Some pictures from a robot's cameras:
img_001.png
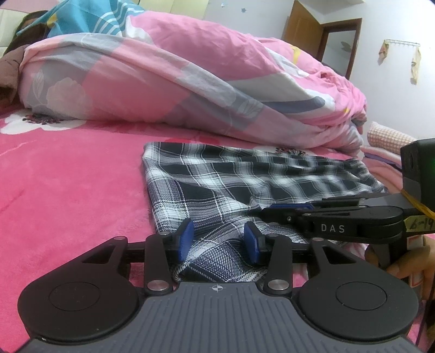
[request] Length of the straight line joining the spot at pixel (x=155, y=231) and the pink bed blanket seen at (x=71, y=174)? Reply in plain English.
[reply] Measured point to point, the spot at pixel (x=155, y=231) and the pink bed blanket seen at (x=71, y=174) are 4.9 inches apart.
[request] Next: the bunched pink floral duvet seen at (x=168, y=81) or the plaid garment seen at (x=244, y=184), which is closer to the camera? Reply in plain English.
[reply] Between the bunched pink floral duvet seen at (x=168, y=81) and the plaid garment seen at (x=244, y=184), the lens is nearest to the plaid garment.
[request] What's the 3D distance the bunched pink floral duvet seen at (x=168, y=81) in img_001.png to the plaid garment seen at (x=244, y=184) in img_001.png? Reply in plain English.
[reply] From the bunched pink floral duvet seen at (x=168, y=81) in img_001.png to the plaid garment seen at (x=244, y=184) in img_001.png it is 9.1 inches.
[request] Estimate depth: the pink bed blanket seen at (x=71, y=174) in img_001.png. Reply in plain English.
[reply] From the lens, the pink bed blanket seen at (x=71, y=174) in img_001.png is about 7.1 inches away.
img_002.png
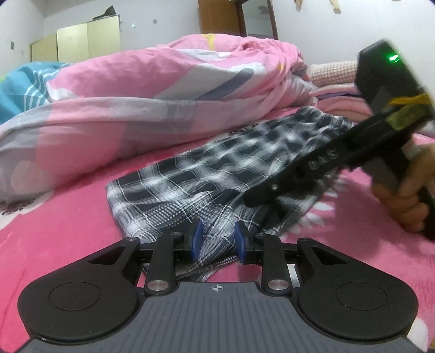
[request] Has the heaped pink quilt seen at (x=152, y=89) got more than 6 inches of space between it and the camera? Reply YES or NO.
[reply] YES
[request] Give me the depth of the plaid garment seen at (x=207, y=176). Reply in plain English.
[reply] Looking through the camera, the plaid garment seen at (x=207, y=176) is about 10.5 inches away.
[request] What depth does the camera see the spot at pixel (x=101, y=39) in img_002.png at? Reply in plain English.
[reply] The depth of the spot at pixel (x=101, y=39) in img_002.png is 58.2 inches.
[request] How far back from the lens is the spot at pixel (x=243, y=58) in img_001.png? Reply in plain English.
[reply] Relative to the camera, the spot at pixel (x=243, y=58) in img_001.png sits at a depth of 13.3 inches.
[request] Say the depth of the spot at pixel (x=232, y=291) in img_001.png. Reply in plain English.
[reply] The z-distance from the camera to the spot at pixel (x=232, y=291) in img_001.png is 2.4 inches.
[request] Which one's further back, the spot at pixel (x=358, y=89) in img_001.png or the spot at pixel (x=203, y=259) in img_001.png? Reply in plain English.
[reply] Checking the spot at pixel (x=358, y=89) in img_001.png against the spot at pixel (x=203, y=259) in img_001.png, the farther from the camera turns out to be the spot at pixel (x=358, y=89) in img_001.png.
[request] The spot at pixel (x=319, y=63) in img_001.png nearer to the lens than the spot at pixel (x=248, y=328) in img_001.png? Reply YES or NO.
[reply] NO
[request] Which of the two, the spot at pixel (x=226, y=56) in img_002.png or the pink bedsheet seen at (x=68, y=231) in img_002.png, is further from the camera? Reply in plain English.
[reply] Of the spot at pixel (x=226, y=56) in img_002.png and the pink bedsheet seen at (x=68, y=231) in img_002.png, the one with the larger depth is the spot at pixel (x=226, y=56) in img_002.png.
